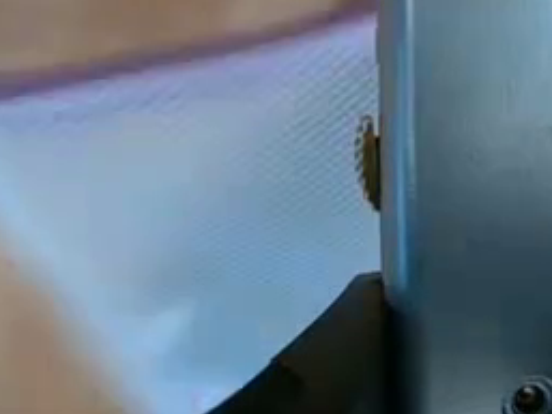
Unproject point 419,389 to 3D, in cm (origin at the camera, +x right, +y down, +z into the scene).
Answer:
(1.8, 2.2, 8.5)

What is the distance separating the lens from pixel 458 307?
3.26 inches

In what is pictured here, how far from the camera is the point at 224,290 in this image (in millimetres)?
307

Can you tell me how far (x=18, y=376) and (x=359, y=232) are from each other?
0.16 meters

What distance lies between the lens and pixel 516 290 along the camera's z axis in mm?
82

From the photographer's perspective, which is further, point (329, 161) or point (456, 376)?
point (329, 161)

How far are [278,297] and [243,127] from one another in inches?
3.42

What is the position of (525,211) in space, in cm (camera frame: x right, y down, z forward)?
(3.0, 0.1, 8.1)

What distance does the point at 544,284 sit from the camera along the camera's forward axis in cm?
8.1

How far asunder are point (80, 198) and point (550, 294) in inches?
8.37

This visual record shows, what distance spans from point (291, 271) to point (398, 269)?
0.727 ft

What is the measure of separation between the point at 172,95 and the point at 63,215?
0.201 ft

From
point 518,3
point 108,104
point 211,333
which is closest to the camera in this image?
point 518,3

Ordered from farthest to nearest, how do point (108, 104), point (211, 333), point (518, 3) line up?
point (211, 333)
point (108, 104)
point (518, 3)

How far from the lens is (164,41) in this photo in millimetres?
252

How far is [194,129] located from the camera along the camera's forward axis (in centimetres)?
25.8

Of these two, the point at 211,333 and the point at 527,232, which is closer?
the point at 527,232

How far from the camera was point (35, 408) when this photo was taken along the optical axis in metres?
0.34

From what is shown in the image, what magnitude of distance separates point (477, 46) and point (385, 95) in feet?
0.04

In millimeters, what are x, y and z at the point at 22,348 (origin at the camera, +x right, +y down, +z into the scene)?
(-101, 58, 319)

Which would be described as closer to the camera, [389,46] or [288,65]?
[389,46]

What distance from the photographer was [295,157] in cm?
27.3

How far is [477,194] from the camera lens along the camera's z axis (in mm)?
82
